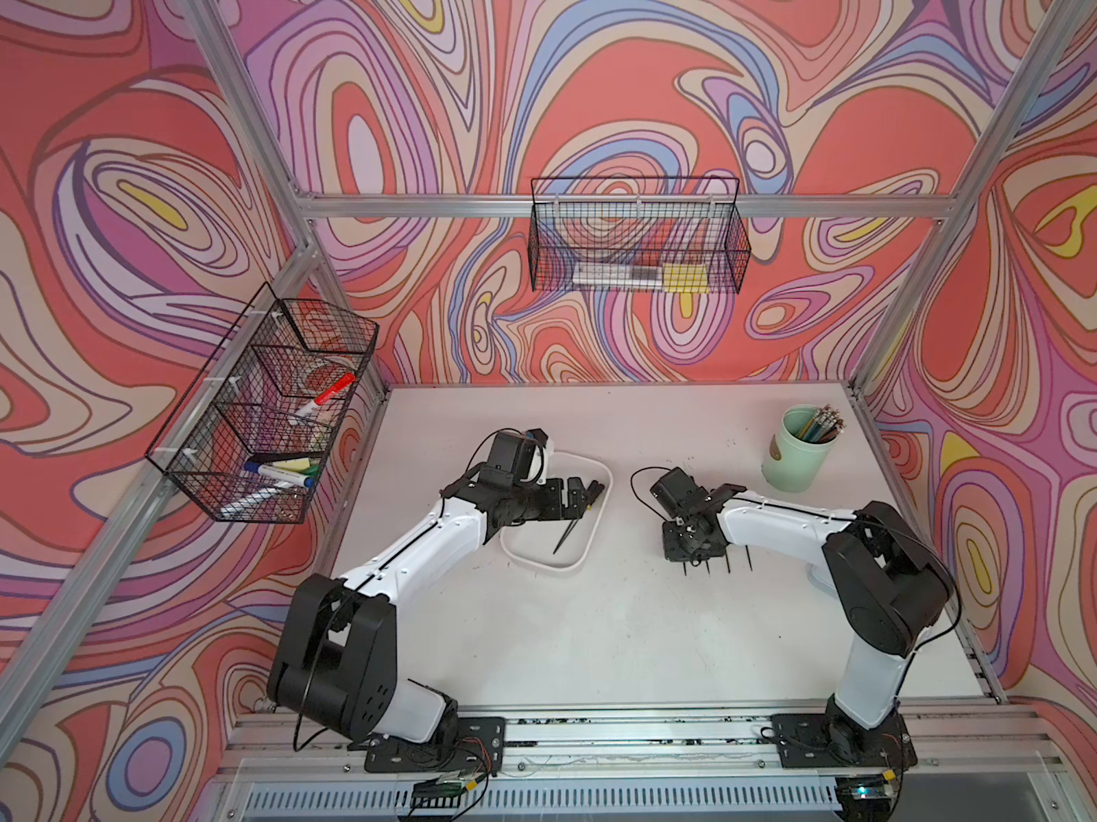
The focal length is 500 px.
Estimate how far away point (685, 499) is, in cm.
76.1
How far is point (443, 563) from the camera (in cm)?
54.6
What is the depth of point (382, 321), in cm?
111.8
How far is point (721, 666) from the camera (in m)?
0.826
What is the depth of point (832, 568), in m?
0.508
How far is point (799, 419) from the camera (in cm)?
100.3
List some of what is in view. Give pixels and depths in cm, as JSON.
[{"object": "clear tube in basket", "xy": [640, 276], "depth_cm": 83.4}, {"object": "coloured pencils bundle", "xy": [824, 424], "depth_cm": 91.6}, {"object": "yellow box in basket", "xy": [674, 272], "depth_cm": 92.6}]
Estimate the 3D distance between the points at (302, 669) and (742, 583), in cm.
71.9
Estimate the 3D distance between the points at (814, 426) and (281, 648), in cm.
86.9
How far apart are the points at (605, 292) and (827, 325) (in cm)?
51.6
